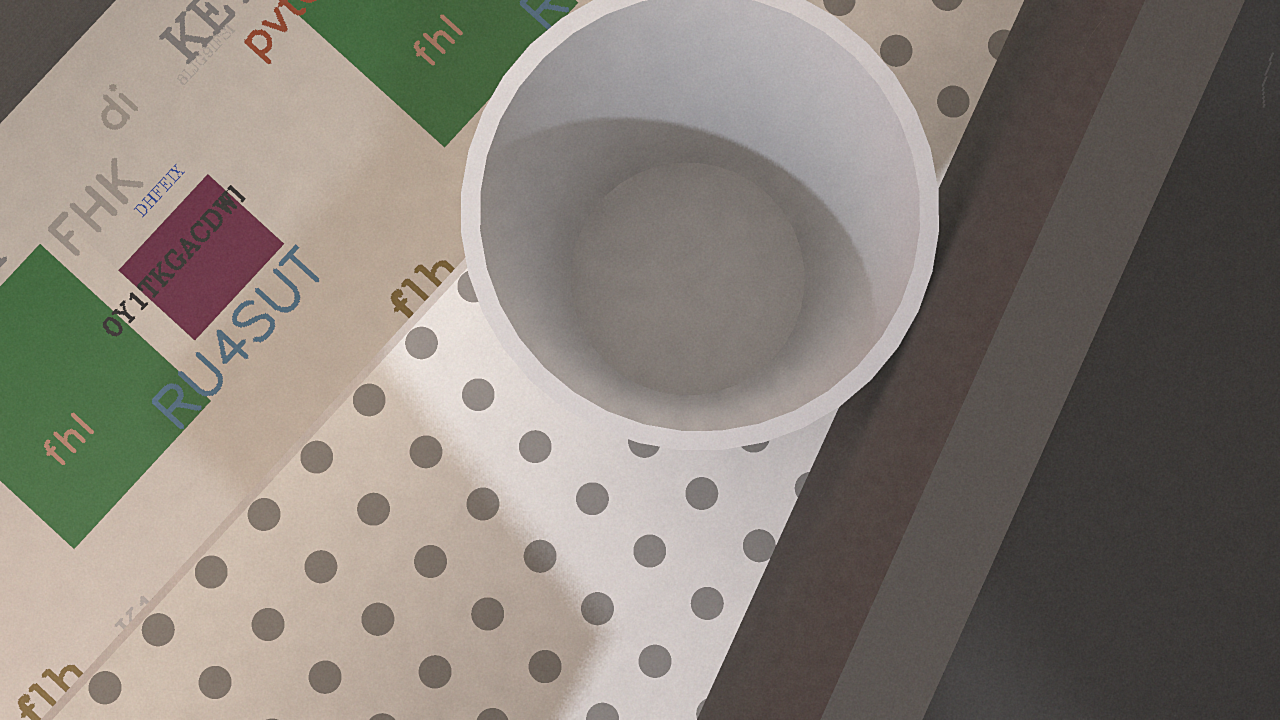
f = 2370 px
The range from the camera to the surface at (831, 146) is 41.6 cm.
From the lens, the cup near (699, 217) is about 47.3 cm away.
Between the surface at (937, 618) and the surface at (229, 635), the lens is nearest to the surface at (937, 618).
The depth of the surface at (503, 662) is 47.0 cm.
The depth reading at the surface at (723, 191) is 47.3 cm.
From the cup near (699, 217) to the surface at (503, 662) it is 9.7 cm.
